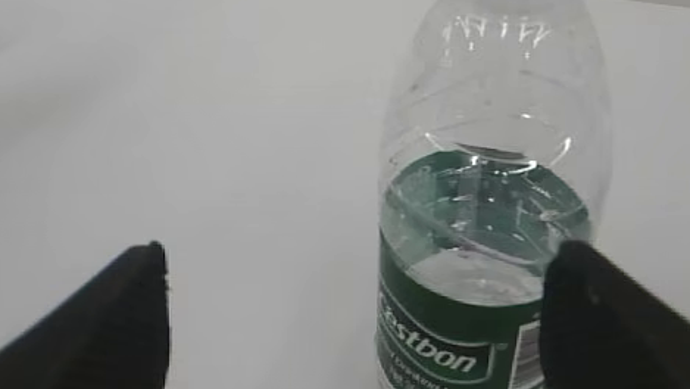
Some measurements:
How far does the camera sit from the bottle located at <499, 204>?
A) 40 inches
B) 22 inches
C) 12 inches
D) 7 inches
D)
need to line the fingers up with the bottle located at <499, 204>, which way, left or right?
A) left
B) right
B)
